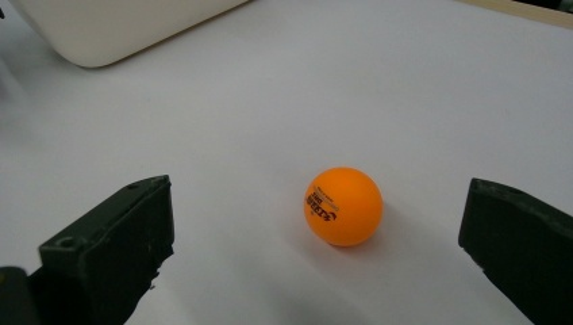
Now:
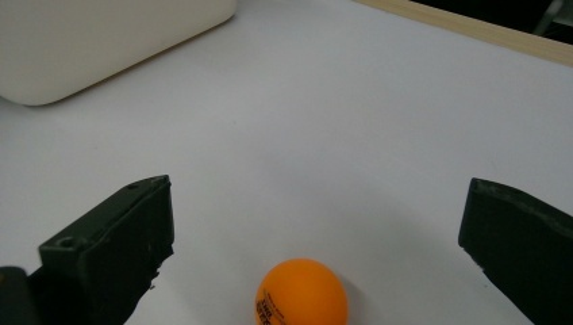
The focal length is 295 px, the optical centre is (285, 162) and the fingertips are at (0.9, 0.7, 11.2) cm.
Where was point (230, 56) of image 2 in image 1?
[264, 25]
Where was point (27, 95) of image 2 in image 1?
[85, 59]
